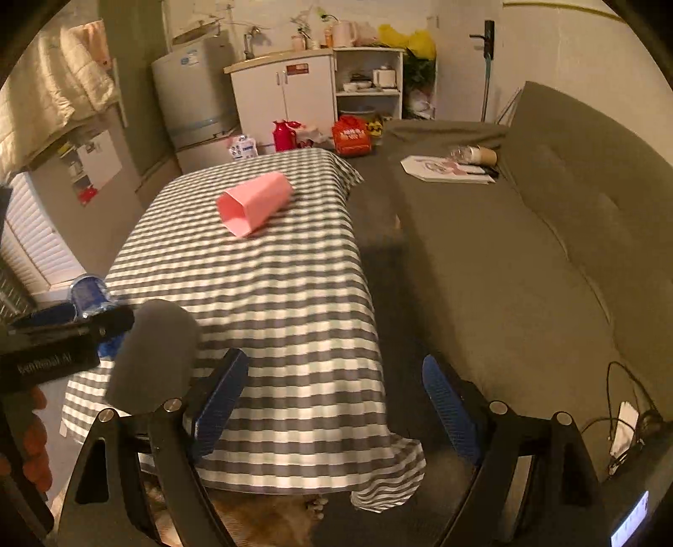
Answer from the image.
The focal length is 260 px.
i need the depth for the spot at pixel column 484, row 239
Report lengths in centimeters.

around 59.8 cm

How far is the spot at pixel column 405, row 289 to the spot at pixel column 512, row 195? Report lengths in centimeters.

around 54.8 cm

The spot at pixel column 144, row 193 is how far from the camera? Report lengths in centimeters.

around 130.0 cm

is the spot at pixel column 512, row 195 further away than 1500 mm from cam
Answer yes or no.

no

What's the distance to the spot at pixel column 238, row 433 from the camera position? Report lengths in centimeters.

around 17.1 cm

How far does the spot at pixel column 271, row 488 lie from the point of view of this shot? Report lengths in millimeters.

around 143 mm

